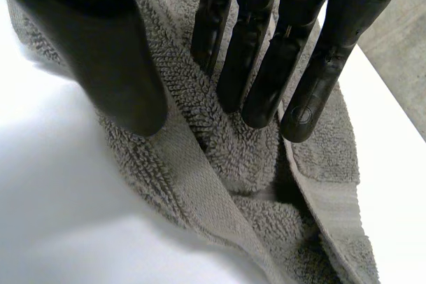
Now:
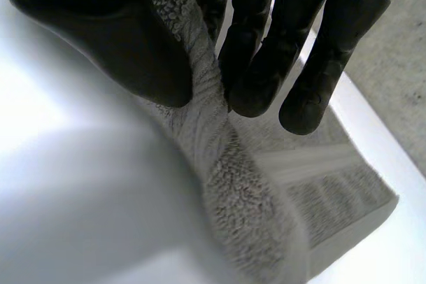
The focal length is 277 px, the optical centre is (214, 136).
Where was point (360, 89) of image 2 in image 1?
[397, 94]
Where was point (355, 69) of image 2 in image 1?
[393, 73]
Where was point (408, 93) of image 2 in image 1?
out of view
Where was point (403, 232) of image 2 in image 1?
out of view
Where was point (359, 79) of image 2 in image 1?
[396, 83]
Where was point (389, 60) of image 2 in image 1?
out of view
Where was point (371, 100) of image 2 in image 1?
[409, 105]
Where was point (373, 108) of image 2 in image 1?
[411, 113]
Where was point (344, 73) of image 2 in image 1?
[380, 76]
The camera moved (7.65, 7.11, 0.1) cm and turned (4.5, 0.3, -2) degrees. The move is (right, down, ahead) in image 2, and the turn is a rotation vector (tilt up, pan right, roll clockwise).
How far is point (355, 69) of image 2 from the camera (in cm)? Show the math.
Match in image 1: (393, 73)
Lens distortion: small
Without the rotation = (393, 73) rotated by (-4.5, -0.3, 2) degrees = (390, 102)
Disparity in x = 390 − 355 = 35 px
Pixels from centre = 390 − 214 = 176 px
Depth = (focal length × move right − pixels from centre × move ahead) / disparity = (277 × 7.65 − 176 × 0.1) / 35 = (2119.05 − 17.6) / 35 = 2101.45 / 35 = 60.0 cm
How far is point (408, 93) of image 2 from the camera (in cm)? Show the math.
Match in image 1: out of view, so can't triangulate
Estimated depth ≈ 53.2 cm
